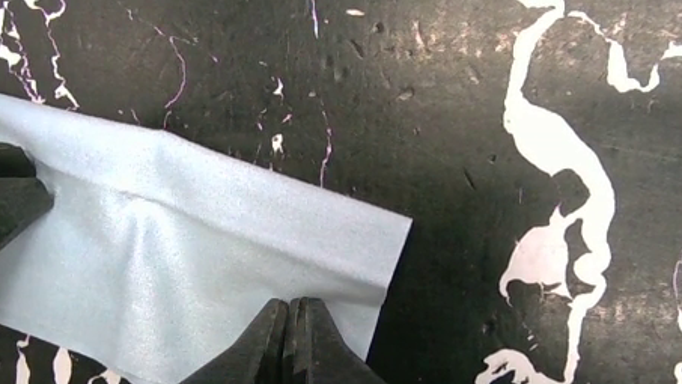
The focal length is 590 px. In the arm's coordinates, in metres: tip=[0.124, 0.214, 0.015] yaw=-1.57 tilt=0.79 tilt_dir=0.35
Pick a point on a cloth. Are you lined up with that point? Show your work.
Cloth: pixel (167, 238)
Where the gripper would land if lowered straight down: (296, 305)
Error right in the picture ≈ -0.035 m
Error up in the picture ≈ 0.016 m
Picture right, in the arm's axes = (cos(yaw), sin(yaw)) = (cos(-1.57), sin(-1.57)) = (0.001, -1.000)
Picture up, in the arm's axes = (-sin(yaw), cos(yaw)) = (1.000, 0.001)
Move = error right × picture right + error up × picture up = -0.035 × (0.001, -1.000) + 0.016 × (1.000, 0.001) = (0.016, 0.035) m
New position = tip + move = (0.124, 0.214) + (0.016, 0.035) = (0.140, 0.249) m
Length of the move = √(0.016² + 0.035²) = 0.038 m
Lined up (within 0.02 m)? 0.038 ≥ 0.02, so no
